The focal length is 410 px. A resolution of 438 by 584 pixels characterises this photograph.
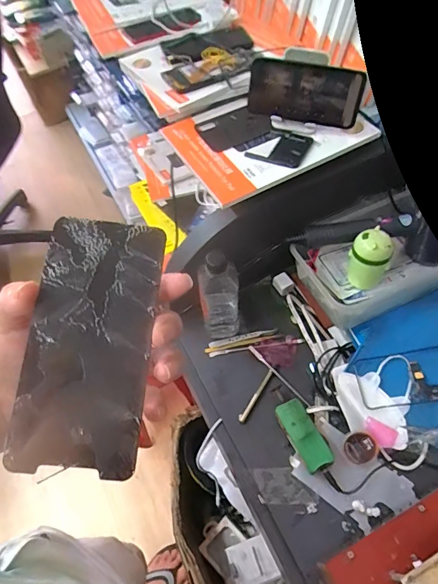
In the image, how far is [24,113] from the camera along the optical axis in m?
2.305

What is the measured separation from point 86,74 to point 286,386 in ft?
5.301

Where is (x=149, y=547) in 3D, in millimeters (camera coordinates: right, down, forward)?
(-215, 796, 1286)

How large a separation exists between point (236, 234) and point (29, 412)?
1.388 feet

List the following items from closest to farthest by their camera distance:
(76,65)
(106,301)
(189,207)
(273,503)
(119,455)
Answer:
(119,455) < (106,301) < (273,503) < (189,207) < (76,65)

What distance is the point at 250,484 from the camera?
1.934 ft

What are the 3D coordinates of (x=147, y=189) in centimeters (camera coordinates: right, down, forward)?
(-19.3, -27.7, 111.6)

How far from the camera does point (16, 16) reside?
180.5cm

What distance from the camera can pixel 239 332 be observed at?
692mm

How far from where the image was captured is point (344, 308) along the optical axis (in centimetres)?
61.9

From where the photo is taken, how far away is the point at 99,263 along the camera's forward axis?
0.842ft

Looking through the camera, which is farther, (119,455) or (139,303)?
(139,303)

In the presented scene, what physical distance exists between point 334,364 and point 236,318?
0.169m

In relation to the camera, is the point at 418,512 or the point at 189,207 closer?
the point at 418,512

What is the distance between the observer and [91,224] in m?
0.262

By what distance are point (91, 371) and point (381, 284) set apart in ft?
1.676

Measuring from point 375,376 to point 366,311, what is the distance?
0.096m

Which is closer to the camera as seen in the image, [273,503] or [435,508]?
[435,508]

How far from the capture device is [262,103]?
594 mm

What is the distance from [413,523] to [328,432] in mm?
155

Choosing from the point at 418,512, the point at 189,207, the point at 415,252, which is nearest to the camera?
the point at 418,512

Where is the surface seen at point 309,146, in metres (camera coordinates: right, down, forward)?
(0.131, -0.211, 0.596)

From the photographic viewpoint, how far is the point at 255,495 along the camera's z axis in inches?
22.81
